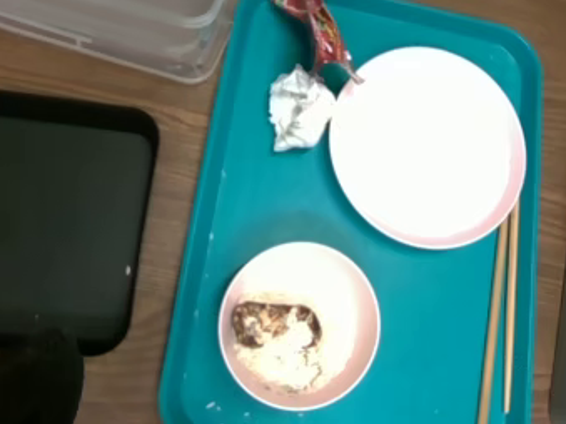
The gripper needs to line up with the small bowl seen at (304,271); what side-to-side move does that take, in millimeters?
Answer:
It's 31 millimeters to the left.
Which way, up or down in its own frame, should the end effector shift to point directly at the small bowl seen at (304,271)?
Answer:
Shift down.
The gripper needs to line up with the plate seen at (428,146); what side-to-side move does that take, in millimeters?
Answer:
It's 79 millimeters to the right.
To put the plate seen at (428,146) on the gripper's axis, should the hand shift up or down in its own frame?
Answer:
Go down.
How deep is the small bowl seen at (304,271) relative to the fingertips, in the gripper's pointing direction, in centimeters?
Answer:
Close to 28.8 centimeters.
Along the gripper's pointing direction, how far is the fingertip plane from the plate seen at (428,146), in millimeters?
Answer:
390 millimeters.
